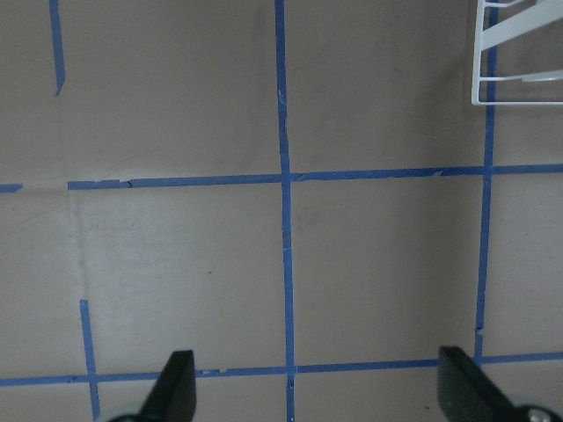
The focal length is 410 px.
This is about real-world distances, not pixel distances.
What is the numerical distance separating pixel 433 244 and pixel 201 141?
298 mm

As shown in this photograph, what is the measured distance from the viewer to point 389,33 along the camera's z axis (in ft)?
1.478

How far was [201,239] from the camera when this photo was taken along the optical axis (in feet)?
1.580

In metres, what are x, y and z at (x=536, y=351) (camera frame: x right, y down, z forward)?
(0.321, 0.178, 0.517)

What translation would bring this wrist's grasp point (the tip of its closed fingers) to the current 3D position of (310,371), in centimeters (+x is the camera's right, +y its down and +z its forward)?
(2.3, 14.3, 35.2)

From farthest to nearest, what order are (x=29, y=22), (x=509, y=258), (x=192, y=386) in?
(x=509, y=258) → (x=29, y=22) → (x=192, y=386)

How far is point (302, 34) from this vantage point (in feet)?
1.470

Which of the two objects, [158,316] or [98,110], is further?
[158,316]

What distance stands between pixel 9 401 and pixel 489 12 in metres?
0.734

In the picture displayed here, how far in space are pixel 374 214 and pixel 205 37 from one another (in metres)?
0.276

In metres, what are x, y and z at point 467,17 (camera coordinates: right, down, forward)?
(0.203, -0.214, 0.450)

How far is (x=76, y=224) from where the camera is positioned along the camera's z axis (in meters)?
0.474

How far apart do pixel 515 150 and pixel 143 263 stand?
17.93 inches

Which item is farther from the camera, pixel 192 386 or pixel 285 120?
pixel 285 120

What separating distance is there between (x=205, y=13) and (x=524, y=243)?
45.6 centimetres

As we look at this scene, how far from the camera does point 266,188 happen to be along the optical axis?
0.474 meters

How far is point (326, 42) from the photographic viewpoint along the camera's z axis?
45.0 cm

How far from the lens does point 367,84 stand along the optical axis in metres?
0.459

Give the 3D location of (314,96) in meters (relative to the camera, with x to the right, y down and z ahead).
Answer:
(0.035, -0.129, 0.459)

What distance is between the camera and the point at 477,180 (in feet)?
1.573

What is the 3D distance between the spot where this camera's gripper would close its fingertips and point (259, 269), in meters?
0.332

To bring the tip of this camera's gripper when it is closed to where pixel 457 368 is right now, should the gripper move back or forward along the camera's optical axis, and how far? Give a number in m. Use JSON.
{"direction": "back", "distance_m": 0.032}

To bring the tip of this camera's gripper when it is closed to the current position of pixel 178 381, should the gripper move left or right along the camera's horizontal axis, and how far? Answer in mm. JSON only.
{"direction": "left", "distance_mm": 44}

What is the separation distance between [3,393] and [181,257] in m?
0.288

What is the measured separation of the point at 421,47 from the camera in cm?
45.4

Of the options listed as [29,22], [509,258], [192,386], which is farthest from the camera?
[509,258]

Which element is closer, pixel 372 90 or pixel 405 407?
pixel 372 90
